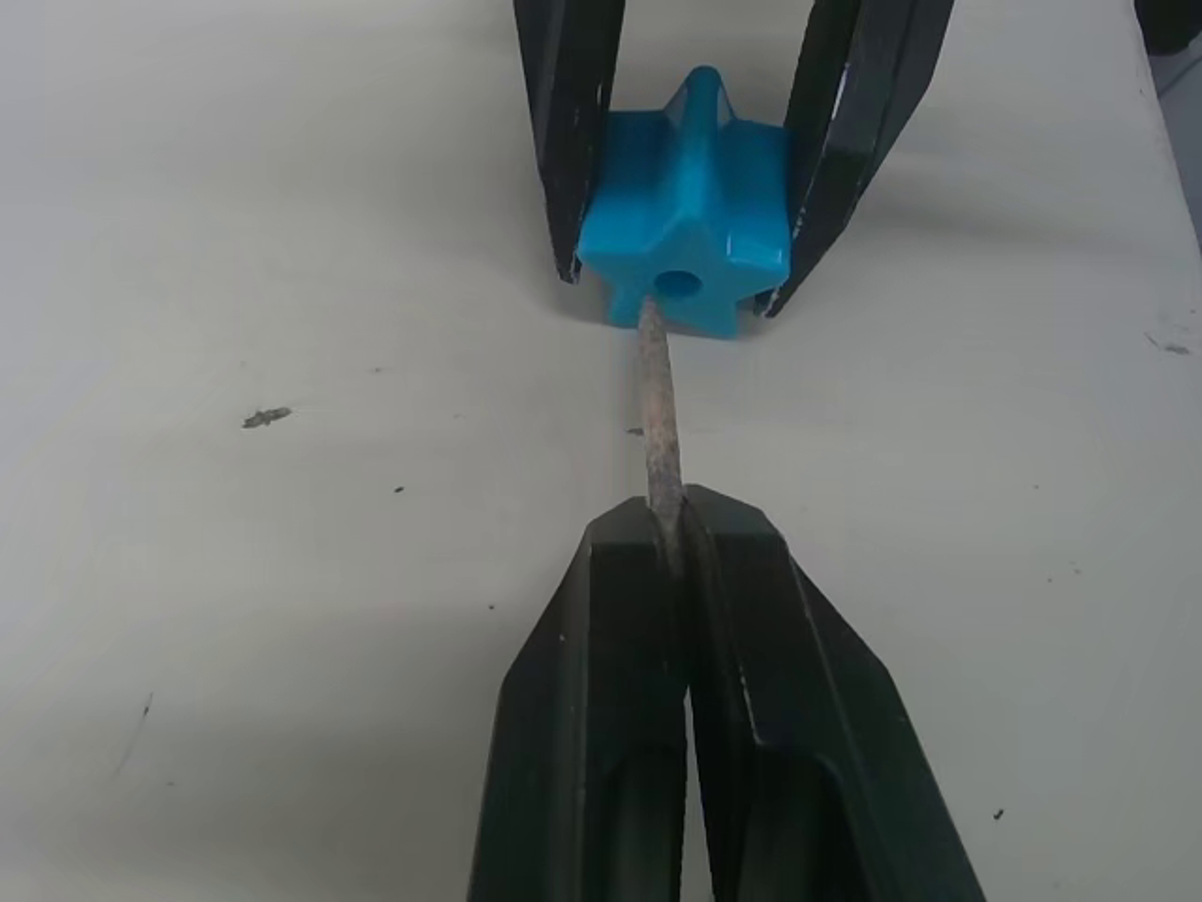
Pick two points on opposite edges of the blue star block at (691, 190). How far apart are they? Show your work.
Physical size ≈ 3.8 cm
Edges: (677, 323), (705, 67)
Apparent size = √((705 - 677)² + (323 - 67)²) = 258 px
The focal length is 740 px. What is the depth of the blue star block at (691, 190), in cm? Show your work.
Depth = focal length · physical size / apparent size = 740 · 3.8 / 258 = 10.9 cm
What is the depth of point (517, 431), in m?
0.115
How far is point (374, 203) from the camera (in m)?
0.135
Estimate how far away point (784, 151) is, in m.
0.112
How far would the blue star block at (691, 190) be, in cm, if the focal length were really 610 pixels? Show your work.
Depth = focal length · physical size / apparent size = 610 · 3.8 / 258 = 9.0 cm
